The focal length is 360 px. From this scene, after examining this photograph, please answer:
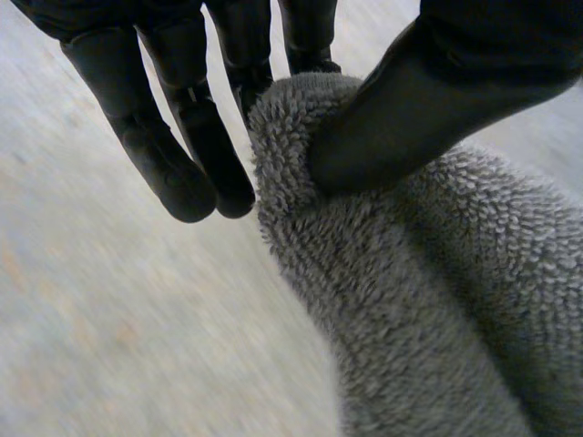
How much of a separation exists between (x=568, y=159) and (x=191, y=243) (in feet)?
2.662

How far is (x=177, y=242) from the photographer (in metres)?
0.596

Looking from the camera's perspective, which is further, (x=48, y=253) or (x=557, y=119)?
(x=557, y=119)

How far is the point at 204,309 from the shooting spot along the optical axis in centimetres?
58.2

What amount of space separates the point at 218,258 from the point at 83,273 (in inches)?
8.21

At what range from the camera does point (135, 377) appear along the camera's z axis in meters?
0.539

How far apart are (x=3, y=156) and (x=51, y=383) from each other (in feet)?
1.188

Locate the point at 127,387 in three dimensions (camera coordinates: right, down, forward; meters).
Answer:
(-0.248, 0.250, 0.534)

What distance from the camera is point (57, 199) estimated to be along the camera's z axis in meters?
0.570

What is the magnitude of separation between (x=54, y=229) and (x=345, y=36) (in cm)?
67.0

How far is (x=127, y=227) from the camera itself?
58.5cm

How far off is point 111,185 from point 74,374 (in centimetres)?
29.6

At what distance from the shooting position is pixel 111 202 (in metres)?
0.588

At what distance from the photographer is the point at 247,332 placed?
58.9cm

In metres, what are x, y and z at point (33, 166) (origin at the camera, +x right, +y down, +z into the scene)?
(-0.419, -0.090, 0.573)

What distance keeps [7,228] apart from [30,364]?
8.16 inches

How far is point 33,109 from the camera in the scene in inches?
23.27

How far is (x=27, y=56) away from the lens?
23.89 inches

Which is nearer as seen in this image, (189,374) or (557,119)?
(189,374)

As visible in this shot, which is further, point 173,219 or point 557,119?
point 557,119

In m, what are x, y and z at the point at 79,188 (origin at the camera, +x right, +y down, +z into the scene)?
(-0.348, -0.055, 0.581)
